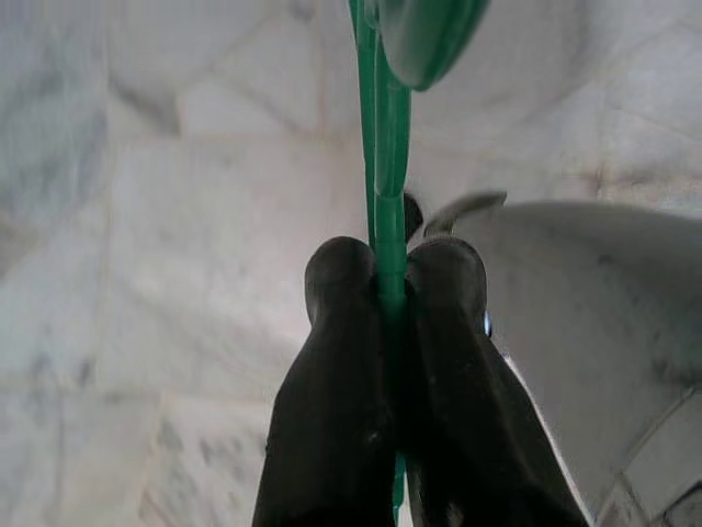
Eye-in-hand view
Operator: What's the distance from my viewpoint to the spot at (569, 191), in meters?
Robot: 0.573 meters.
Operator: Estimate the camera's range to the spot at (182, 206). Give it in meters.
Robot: 0.610 meters.
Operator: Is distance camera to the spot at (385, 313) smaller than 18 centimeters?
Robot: Yes.
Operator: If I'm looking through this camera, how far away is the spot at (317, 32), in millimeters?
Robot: 535 millimeters.
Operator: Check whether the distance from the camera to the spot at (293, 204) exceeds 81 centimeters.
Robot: No.
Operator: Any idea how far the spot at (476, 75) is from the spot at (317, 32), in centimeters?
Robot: 20.4 centimeters.
